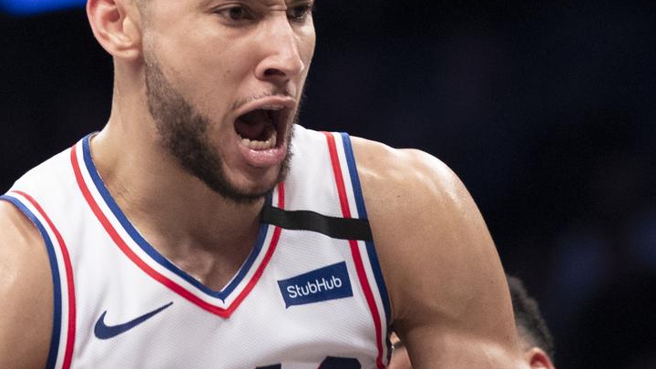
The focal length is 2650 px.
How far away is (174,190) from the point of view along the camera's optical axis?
516cm

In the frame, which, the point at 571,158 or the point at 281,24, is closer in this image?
the point at 281,24

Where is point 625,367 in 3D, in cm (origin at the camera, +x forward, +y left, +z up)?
(1077, -121, -74)

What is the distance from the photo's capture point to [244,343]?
5.11 m

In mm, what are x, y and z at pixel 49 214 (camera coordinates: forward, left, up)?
(4994, 525, -57)

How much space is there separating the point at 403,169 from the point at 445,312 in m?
0.32

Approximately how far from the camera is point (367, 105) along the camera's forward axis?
12.2 metres

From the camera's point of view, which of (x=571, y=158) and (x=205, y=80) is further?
(x=571, y=158)

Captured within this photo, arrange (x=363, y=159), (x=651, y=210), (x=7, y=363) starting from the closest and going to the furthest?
(x=7, y=363) → (x=363, y=159) → (x=651, y=210)

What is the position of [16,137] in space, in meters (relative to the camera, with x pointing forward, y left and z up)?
(12.50, 1.47, 0.22)

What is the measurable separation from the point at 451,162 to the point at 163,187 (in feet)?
22.1

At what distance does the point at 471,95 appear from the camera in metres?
12.0

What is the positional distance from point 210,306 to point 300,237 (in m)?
0.31

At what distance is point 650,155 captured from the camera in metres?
11.4

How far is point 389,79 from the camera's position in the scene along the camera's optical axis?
12245mm

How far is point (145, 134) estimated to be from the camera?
5167 mm

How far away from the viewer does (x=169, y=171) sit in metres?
5.14

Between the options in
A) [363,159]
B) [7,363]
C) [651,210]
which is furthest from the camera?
[651,210]

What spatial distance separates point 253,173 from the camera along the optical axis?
5.03 metres

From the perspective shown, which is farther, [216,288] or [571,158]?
[571,158]

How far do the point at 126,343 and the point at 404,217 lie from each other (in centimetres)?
68

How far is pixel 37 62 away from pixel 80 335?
25.8 ft

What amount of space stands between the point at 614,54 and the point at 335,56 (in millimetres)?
1332
